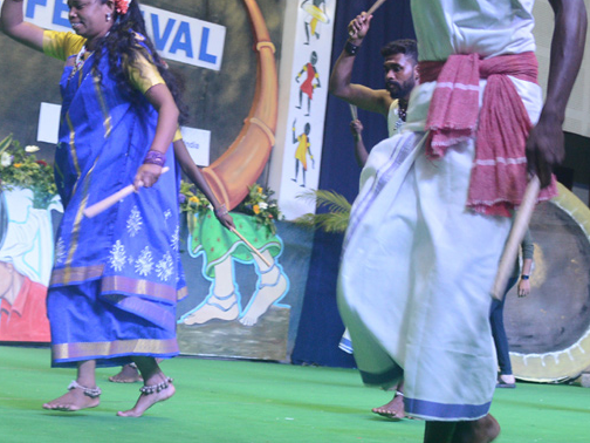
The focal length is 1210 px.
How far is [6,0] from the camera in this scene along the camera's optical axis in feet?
15.1

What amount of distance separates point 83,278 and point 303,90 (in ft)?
20.9

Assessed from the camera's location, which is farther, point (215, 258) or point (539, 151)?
point (215, 258)

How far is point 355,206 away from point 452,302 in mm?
320

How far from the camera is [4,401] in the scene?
461 cm

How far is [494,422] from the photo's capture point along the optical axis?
2660 mm

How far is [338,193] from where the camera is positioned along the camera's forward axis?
10.6 m

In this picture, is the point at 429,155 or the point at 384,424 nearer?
the point at 429,155

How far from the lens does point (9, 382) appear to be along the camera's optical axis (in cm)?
566

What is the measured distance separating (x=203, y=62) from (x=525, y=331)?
11.2 ft

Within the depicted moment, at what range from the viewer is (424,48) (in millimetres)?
2633

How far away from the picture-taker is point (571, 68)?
245cm

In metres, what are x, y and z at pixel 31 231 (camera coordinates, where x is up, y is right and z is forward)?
(-0.06, -1.82, 8.77)

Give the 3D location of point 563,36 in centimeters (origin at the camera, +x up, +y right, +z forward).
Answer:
(38, 56, 247)

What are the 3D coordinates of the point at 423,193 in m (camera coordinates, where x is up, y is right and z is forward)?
(0.06, 0.26, 2.47)

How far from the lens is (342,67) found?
4.73 meters

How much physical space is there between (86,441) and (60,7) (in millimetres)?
6295

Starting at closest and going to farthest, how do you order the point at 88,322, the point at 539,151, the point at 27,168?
the point at 539,151
the point at 88,322
the point at 27,168

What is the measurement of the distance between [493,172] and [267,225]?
7.68 m

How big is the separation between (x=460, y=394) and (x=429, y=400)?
64 mm

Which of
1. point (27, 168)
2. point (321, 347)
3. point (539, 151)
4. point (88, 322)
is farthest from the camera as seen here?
point (321, 347)

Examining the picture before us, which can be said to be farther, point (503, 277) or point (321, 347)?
point (321, 347)

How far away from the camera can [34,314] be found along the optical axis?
8.73m
